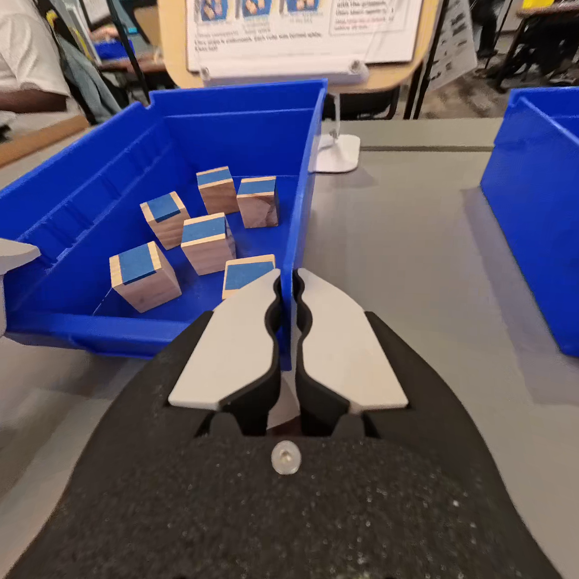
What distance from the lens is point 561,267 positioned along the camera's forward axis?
17.3cm

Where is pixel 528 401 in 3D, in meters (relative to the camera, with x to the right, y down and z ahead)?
(0.156, 0.073, 0.159)

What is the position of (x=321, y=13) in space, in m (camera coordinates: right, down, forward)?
(0.037, -0.317, 0.279)

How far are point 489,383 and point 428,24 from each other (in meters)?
0.366

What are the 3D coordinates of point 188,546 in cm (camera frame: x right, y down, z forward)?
(-1.6, 4.1, 3.9)

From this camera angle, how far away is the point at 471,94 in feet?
10.027

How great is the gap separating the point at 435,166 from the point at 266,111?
0.277 metres

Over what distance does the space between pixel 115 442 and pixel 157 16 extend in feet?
10.209

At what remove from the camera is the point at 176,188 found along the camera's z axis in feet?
1.056

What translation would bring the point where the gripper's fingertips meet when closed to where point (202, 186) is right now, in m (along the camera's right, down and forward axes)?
(-0.094, -0.102, 0.121)

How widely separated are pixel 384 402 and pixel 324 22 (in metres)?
0.402

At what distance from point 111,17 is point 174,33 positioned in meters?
0.845

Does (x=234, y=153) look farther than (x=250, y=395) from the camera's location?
Yes

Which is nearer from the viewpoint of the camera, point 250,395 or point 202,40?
point 250,395

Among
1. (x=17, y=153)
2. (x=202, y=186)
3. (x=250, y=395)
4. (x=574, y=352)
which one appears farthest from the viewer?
(x=17, y=153)

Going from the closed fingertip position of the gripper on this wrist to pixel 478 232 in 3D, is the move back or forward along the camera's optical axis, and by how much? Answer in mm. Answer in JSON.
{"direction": "forward", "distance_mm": 129}

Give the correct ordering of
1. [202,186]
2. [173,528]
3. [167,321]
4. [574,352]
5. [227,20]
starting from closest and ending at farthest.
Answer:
[173,528]
[167,321]
[574,352]
[202,186]
[227,20]

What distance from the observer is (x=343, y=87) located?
0.300 m

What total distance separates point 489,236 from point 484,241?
0.013m

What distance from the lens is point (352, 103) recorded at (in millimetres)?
1348

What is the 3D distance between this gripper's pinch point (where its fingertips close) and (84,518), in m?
0.118

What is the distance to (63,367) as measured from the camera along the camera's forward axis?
0.659 ft

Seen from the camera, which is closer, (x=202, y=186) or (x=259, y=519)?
(x=259, y=519)

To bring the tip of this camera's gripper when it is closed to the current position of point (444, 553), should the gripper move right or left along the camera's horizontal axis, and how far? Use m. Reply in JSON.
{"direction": "right", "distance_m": 0.025}

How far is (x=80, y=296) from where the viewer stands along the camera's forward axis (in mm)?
209

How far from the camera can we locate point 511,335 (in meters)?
0.190

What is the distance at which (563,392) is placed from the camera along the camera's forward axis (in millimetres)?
161
